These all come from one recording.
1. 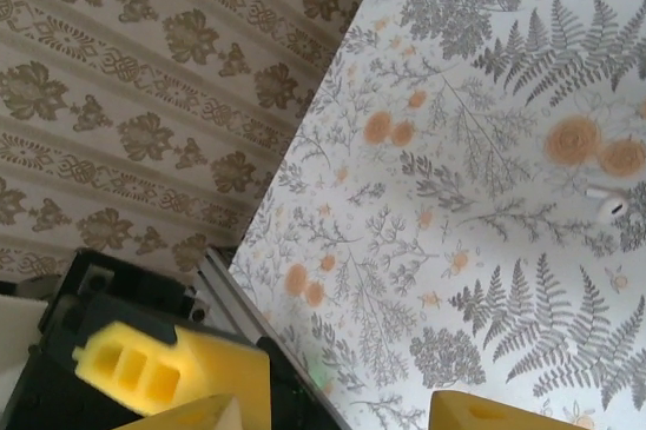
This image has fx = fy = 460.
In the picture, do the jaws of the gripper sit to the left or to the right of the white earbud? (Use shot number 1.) left
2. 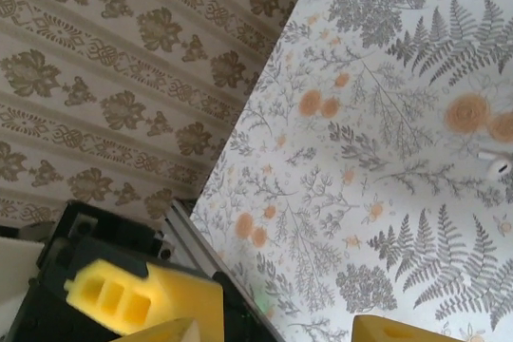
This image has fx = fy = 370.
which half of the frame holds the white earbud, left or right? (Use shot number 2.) right
